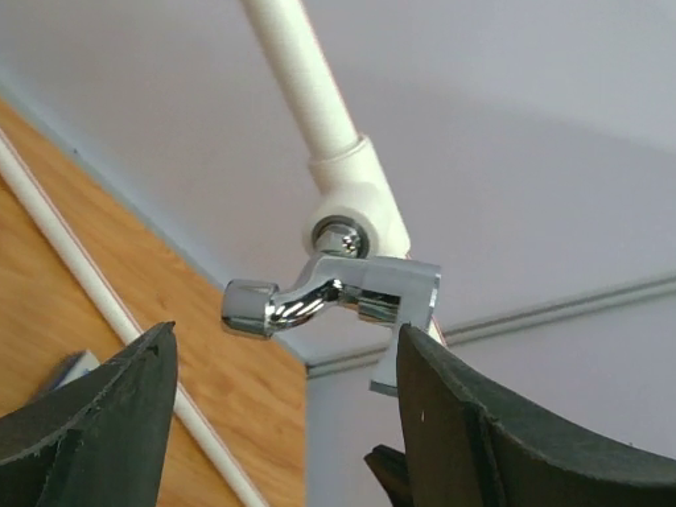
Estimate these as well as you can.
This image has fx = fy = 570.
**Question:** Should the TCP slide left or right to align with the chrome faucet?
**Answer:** right

